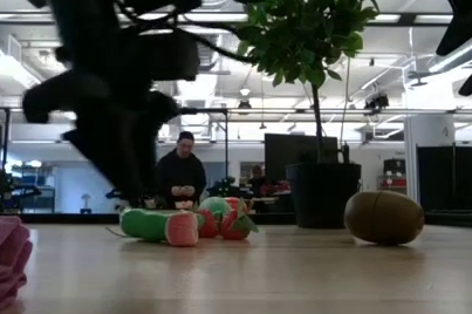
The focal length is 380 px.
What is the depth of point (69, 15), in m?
0.314
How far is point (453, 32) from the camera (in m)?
0.387
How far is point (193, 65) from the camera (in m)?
0.314
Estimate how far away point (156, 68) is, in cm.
29.9
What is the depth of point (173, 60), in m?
0.295
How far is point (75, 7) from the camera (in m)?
0.312
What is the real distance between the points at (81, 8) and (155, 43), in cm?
7.1
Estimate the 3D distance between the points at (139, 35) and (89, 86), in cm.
8.3
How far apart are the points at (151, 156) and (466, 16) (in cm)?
34.3
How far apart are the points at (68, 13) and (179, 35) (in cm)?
9.7
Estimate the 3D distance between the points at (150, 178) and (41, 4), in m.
0.191
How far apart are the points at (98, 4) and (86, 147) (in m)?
0.120
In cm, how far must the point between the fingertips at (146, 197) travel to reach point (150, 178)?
2.2
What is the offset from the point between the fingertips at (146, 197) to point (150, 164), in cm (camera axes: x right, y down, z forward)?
0.1, -2.9, 1.6
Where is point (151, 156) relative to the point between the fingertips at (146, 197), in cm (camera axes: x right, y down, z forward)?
0.2, -3.6, 1.7
